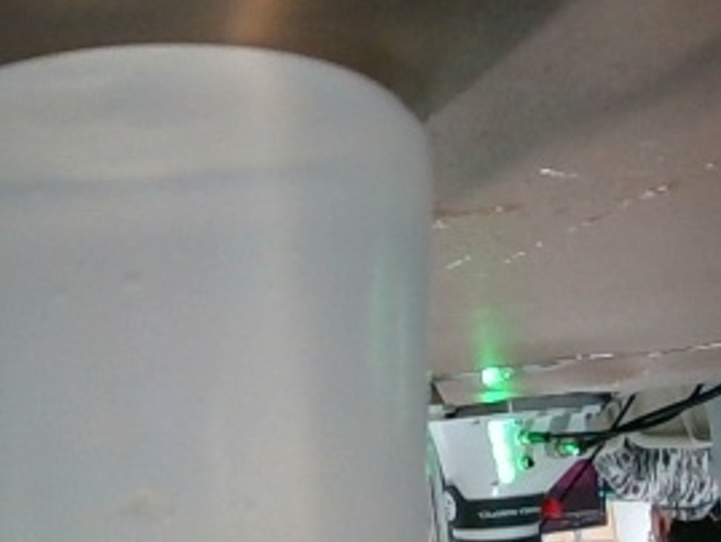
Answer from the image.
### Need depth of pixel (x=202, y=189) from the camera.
about 3.8 in

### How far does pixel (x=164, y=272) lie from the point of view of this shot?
about 3.8 in

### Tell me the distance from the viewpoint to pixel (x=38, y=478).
about 3.8 in

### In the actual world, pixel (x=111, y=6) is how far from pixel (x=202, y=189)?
about 0.8 in

